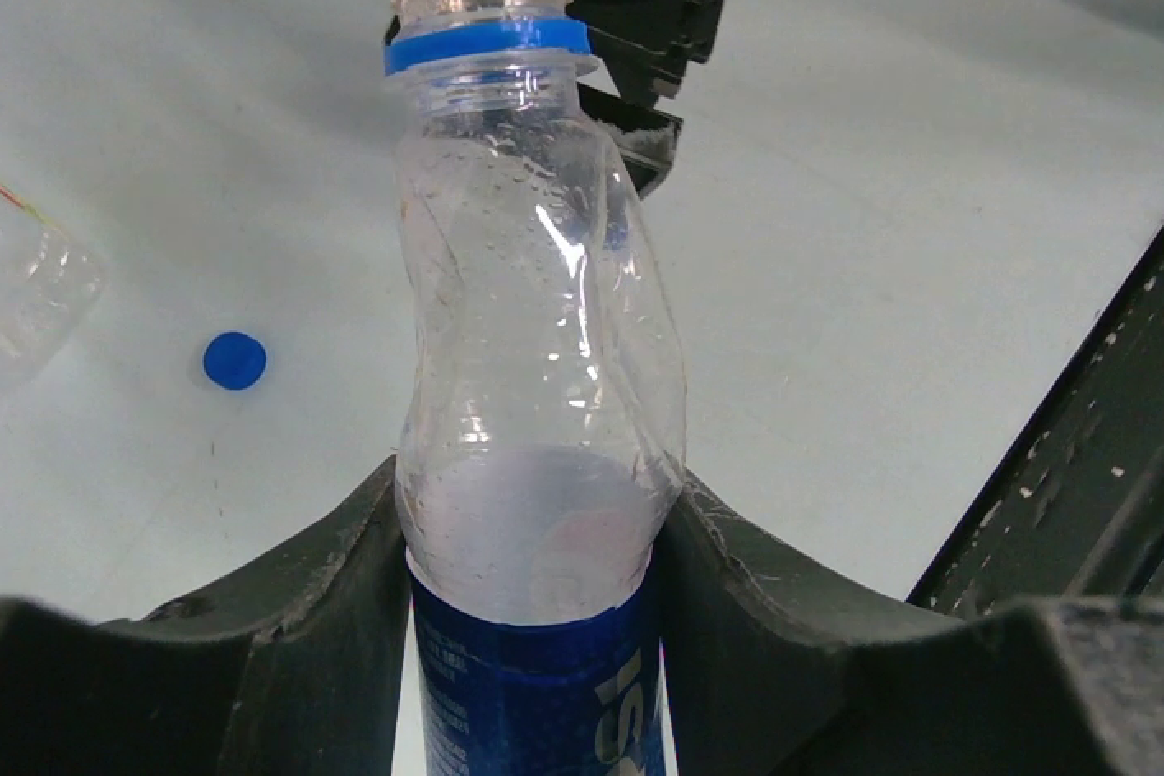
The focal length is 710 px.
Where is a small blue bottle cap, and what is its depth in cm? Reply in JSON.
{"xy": [235, 355], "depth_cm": 37.6}
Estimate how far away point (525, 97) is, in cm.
9.6
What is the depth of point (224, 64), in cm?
44.7
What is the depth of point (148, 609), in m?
0.35
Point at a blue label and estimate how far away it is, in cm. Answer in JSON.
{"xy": [540, 694], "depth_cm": 10.1}
